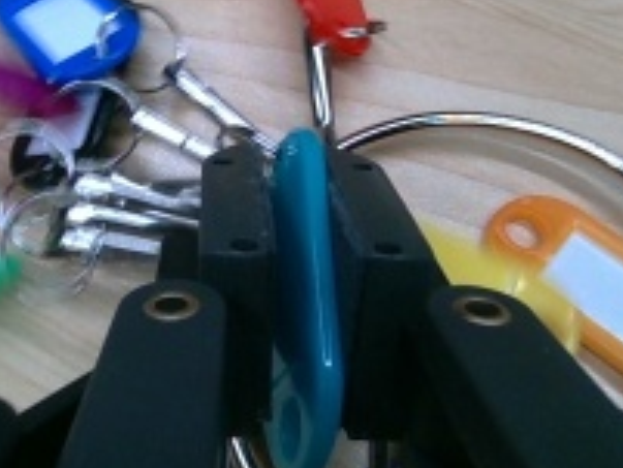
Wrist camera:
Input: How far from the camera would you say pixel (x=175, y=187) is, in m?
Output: Maybe 0.127 m.
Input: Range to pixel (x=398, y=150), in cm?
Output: The camera is 13.6 cm from pixel (x=398, y=150).
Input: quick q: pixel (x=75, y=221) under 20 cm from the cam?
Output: Yes
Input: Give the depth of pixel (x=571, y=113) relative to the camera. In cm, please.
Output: Somewhere near 14.3 cm.
